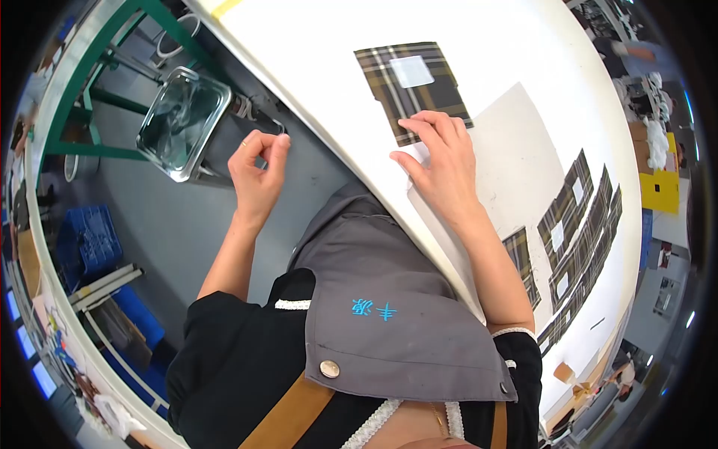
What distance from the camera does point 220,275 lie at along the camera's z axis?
28.4 cm

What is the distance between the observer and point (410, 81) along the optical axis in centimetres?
28.8

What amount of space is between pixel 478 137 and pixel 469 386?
33.9 cm

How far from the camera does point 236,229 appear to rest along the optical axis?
0.922ft

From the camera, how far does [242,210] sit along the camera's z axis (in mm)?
277

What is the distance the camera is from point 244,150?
0.242 metres

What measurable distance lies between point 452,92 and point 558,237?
39.2cm

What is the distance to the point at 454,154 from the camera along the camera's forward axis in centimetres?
23.2

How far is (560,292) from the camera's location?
1.276 feet

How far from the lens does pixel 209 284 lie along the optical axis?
11.30 inches

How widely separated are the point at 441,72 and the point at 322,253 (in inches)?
14.01

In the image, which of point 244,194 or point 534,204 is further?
point 534,204

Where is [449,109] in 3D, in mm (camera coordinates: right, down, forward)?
(146, -171, 305)

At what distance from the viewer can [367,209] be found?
0.496 metres

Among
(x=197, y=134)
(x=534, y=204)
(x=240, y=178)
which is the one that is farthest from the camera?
(x=197, y=134)

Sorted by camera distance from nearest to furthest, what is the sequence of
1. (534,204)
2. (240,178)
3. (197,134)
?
(240,178) < (534,204) < (197,134)

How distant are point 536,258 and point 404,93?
1.332ft

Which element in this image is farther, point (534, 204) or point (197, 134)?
point (197, 134)

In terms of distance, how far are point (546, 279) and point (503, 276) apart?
0.280 m

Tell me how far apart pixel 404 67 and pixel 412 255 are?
0.941 ft

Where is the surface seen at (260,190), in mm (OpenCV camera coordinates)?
(-113, -36, 259)

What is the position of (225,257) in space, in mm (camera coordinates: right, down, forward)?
(-180, 52, 283)
